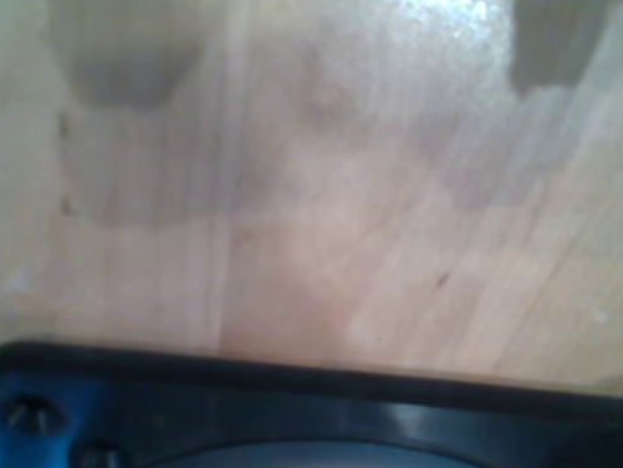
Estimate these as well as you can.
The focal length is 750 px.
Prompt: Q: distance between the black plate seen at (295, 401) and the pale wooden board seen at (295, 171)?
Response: 4.7 cm.

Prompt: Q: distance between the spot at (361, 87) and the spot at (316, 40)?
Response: 0.9 cm.

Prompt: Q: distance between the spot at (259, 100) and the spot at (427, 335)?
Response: 5.5 cm.

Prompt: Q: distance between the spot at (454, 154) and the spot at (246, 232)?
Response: 3.3 cm.

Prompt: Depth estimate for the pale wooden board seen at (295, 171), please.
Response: 11.1 cm.

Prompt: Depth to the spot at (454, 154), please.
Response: 10.9 cm.

